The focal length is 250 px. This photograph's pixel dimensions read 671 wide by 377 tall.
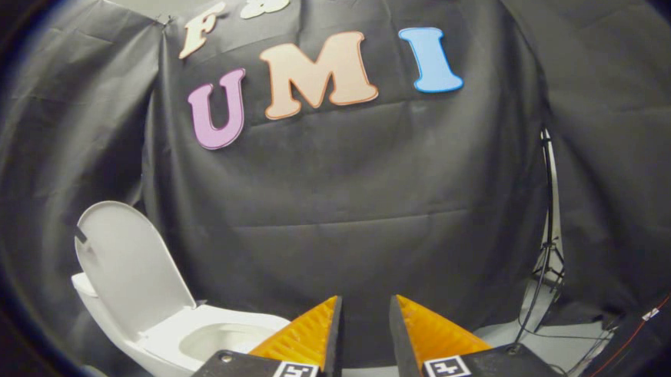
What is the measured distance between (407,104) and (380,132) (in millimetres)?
130

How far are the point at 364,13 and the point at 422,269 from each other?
102.8 centimetres

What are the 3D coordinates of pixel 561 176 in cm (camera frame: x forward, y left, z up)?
(64.9, -85.6, 5.2)

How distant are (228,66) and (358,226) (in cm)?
80.4

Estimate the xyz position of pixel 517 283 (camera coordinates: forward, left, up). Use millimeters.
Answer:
(789, -782, -493)

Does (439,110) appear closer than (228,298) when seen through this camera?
Yes

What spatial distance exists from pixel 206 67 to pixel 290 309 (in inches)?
43.92

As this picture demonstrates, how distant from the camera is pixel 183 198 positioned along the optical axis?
0.872 metres

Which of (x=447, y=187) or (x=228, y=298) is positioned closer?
(x=447, y=187)

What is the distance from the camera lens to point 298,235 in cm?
76.3

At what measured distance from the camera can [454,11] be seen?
1.972ft

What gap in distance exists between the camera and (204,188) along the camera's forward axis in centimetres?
82.7

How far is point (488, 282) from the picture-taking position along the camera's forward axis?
2.427ft

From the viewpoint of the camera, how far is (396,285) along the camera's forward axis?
737 mm

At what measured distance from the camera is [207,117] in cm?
79.1

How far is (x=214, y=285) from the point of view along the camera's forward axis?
0.886 m

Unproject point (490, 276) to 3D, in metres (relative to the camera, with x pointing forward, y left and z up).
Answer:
(0.736, -0.567, -0.386)

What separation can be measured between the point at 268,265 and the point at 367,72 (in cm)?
78.9

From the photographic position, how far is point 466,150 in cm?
64.2

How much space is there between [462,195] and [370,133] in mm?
349

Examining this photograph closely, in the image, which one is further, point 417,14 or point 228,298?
point 228,298
